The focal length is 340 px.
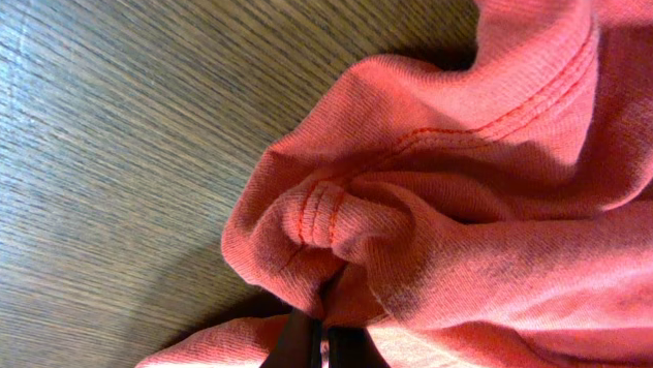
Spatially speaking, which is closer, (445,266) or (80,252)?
(445,266)

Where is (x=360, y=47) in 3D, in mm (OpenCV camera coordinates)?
(8, -32, 78)

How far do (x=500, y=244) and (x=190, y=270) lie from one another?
0.091 meters

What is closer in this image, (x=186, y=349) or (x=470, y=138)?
(x=470, y=138)

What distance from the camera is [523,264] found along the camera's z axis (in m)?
0.081

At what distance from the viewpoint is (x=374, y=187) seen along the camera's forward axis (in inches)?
3.41

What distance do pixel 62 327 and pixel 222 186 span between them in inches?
3.21

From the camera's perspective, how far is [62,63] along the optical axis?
0.073m

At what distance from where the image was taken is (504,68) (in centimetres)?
7.1

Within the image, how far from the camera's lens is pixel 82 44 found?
0.234 feet

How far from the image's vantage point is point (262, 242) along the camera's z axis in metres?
0.087

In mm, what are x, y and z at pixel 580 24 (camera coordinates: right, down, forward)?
(53, -33, 69)

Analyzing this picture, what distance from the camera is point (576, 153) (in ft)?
0.274

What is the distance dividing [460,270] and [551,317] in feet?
0.160

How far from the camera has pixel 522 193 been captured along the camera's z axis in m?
0.090

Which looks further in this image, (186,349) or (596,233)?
(186,349)

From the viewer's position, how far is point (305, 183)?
0.088 m

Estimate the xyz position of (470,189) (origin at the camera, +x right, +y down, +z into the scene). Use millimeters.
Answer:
(38, 1, 88)

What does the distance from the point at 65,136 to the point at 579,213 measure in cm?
13.3
